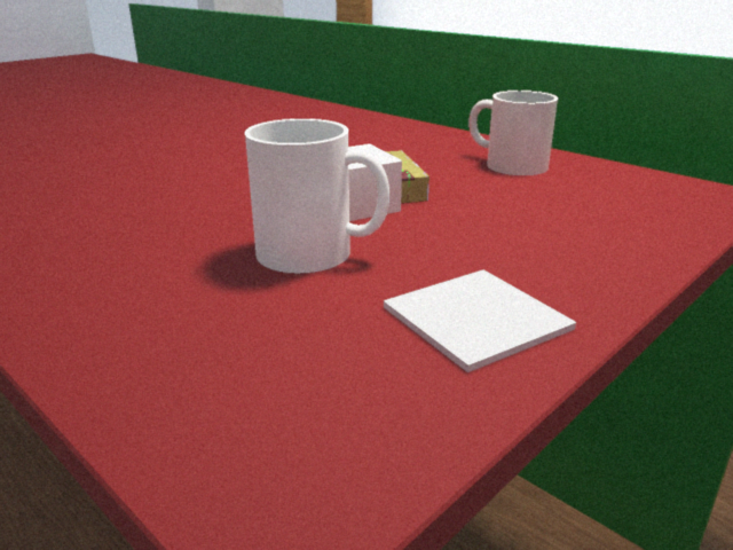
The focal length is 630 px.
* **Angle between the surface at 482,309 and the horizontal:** 0 degrees
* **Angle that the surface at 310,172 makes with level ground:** 90 degrees
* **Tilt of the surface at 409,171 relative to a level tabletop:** 1 degree
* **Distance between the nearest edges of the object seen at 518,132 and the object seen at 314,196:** 28 centimetres
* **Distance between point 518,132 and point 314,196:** 34 centimetres
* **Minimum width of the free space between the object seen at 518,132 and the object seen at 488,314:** 29 centimetres
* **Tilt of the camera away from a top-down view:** 63 degrees
